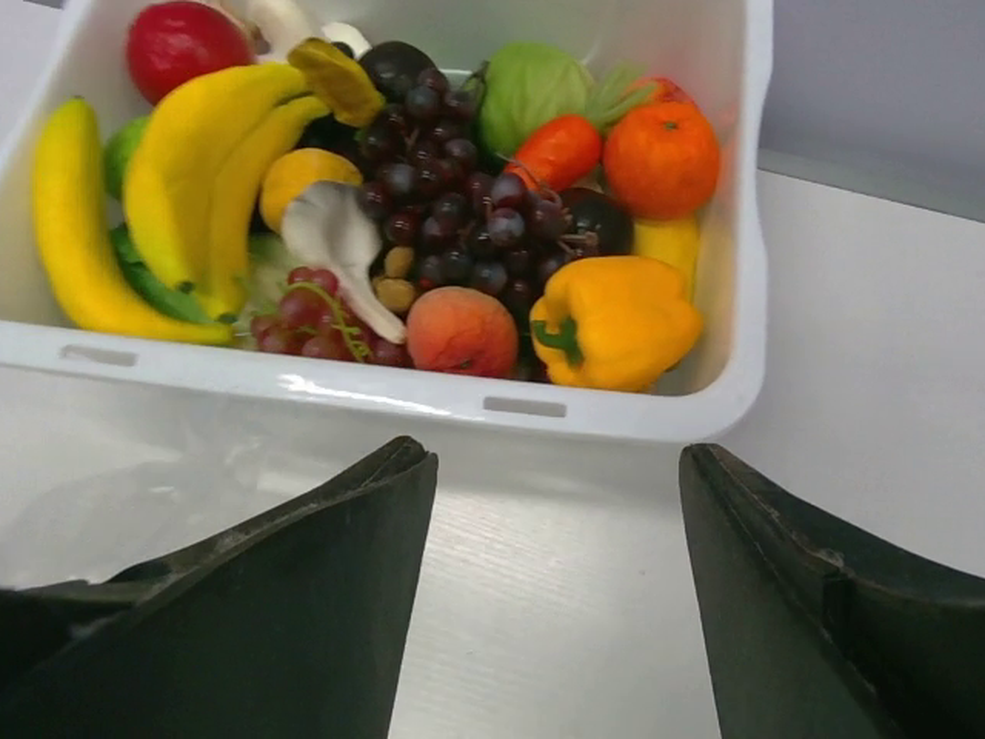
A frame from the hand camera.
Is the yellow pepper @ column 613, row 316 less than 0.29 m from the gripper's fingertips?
yes
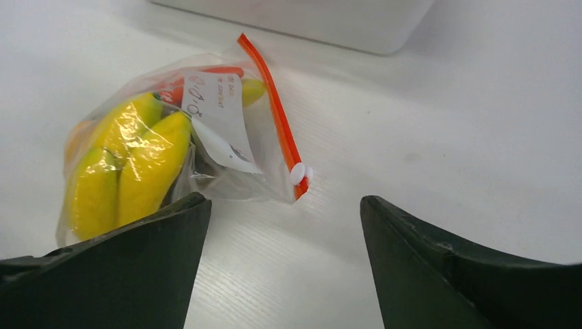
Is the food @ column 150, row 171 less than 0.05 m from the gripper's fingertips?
no
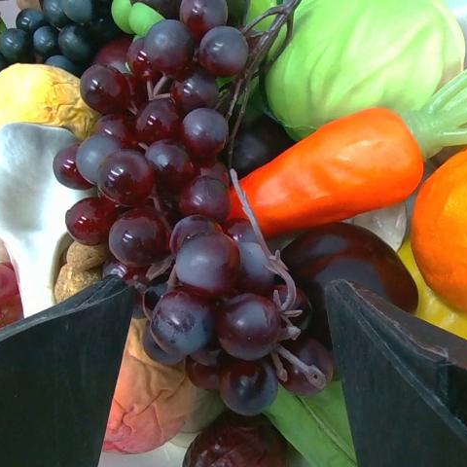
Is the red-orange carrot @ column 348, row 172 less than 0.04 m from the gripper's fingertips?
no
